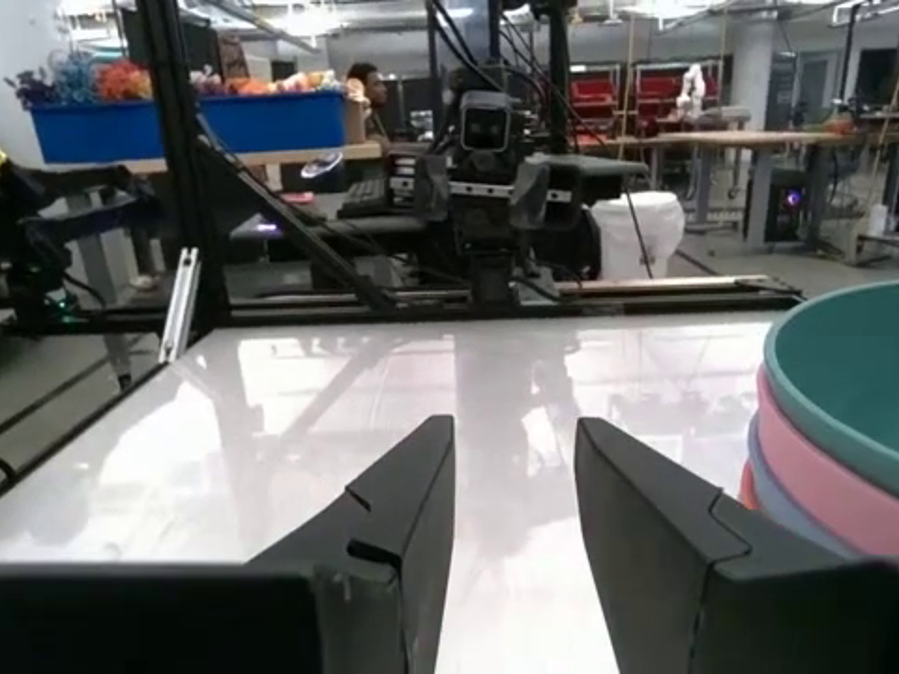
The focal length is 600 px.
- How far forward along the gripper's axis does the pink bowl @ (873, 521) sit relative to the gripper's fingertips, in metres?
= 0.030
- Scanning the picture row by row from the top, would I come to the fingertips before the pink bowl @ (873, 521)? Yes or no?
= yes
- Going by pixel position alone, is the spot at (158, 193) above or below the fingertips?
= above
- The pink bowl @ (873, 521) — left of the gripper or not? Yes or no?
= no
